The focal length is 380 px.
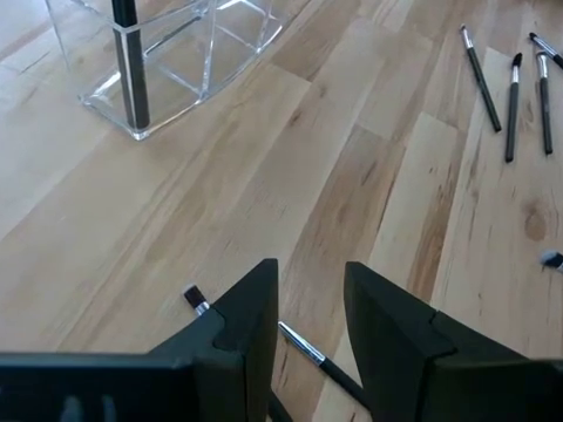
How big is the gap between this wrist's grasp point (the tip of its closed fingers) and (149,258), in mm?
123

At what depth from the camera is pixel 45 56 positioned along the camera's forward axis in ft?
0.833

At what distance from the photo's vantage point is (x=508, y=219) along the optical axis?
274 mm

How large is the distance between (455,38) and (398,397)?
0.405m

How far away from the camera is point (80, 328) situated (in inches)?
6.98

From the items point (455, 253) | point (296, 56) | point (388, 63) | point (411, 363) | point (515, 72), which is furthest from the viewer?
point (515, 72)

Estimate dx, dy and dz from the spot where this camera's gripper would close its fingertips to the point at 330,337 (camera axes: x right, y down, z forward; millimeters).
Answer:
(15, 47, 93)

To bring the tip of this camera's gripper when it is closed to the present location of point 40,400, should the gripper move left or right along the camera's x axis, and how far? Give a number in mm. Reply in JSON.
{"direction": "left", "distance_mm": 33}

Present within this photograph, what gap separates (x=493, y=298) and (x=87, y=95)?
11.44 inches

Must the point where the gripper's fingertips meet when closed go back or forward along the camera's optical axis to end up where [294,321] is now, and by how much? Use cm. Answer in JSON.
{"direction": "forward", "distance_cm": 9.3}

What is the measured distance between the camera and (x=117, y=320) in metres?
0.183

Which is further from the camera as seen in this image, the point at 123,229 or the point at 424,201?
the point at 424,201

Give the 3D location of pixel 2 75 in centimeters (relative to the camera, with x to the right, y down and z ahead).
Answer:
(-17.6, -8.5, 23.9)

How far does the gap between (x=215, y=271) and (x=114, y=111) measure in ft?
0.413

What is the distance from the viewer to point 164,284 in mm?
197

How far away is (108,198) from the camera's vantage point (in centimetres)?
21.4

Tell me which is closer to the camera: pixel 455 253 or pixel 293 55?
pixel 455 253

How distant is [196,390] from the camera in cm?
3.5

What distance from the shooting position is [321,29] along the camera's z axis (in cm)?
33.8

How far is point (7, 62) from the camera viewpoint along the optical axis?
0.803ft

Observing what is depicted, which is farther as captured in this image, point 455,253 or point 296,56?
point 296,56

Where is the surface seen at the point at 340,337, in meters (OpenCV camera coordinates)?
(0.032, 0.068, 0.203)

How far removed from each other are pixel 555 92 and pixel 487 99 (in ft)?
0.322

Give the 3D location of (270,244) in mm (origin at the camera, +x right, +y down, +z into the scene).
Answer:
(-7, 19, 222)

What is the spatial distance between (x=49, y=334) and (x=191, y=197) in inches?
3.90

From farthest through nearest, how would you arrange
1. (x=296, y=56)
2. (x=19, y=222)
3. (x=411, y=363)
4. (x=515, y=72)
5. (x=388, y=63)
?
(x=515, y=72) > (x=388, y=63) > (x=296, y=56) > (x=19, y=222) > (x=411, y=363)

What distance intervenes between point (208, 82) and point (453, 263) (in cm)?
21.0
